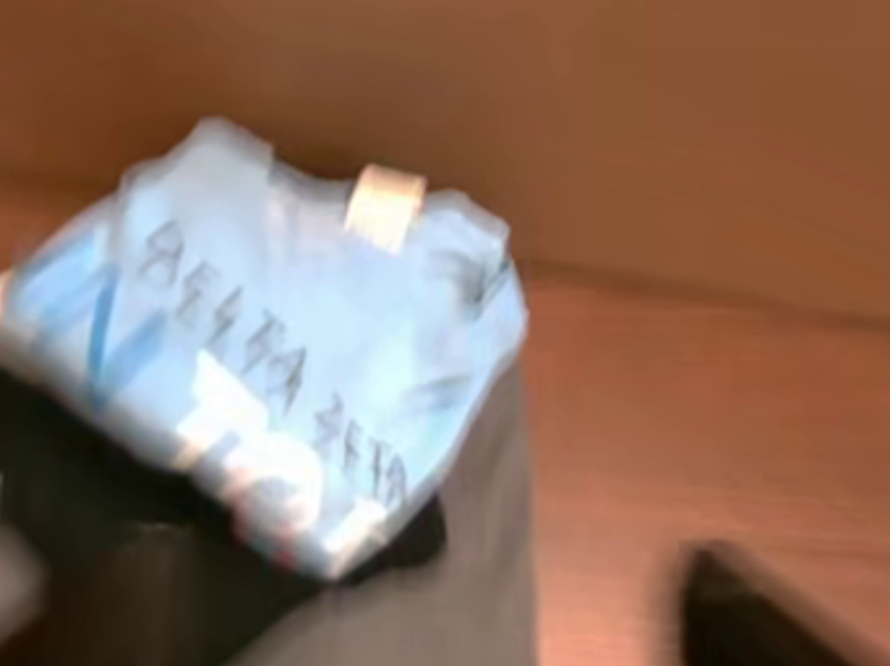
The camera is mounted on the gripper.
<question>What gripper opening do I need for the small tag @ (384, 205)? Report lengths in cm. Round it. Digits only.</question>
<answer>3</answer>
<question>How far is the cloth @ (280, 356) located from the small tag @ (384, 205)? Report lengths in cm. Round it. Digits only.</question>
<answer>9</answer>
